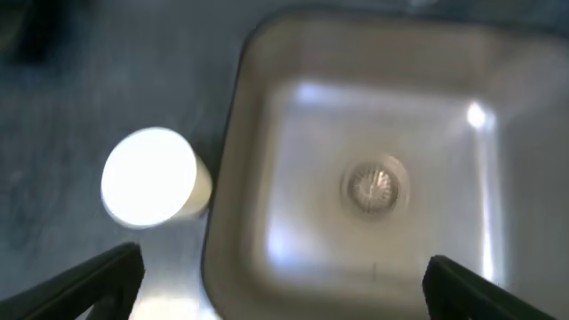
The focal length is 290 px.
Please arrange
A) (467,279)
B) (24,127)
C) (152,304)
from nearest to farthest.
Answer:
(467,279) → (152,304) → (24,127)

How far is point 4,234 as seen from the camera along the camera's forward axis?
301mm

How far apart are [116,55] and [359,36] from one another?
1.011 feet

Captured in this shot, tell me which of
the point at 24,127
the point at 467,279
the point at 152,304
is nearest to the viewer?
the point at 467,279

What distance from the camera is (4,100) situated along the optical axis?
1.150ft

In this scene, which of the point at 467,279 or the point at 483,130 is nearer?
the point at 467,279

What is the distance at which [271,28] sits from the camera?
14.58 inches

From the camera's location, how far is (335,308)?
0.279m

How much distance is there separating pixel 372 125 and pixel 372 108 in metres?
0.022

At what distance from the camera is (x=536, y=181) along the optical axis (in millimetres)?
309

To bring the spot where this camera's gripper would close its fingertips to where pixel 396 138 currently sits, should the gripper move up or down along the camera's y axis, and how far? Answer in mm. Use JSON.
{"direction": "up", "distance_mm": 58}

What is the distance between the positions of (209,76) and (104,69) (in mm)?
133

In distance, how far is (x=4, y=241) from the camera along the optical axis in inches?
11.75

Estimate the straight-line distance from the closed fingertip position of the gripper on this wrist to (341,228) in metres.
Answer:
0.217

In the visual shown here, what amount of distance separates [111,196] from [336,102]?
0.251 m

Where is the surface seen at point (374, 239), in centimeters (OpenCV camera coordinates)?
(9.2, 7.9, 29.9)

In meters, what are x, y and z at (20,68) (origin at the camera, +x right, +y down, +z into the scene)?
(-0.335, -0.121, 0.364)

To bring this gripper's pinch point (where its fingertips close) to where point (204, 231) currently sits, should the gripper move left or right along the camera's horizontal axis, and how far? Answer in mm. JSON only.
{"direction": "left", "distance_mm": 82}

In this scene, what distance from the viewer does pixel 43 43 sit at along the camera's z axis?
36.5cm

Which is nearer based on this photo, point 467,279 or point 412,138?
point 467,279

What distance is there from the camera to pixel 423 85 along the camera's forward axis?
1.143 ft

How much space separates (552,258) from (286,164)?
0.893ft

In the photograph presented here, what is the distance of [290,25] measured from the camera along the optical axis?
0.372 meters

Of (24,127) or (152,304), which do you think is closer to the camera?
(152,304)

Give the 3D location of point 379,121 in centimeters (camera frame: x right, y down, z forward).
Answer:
(10.9, -4.9, 33.7)

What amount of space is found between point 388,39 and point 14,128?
463mm

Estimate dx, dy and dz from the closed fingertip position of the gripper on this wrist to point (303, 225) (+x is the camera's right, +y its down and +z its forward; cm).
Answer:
(1.9, 3.6, 20.7)
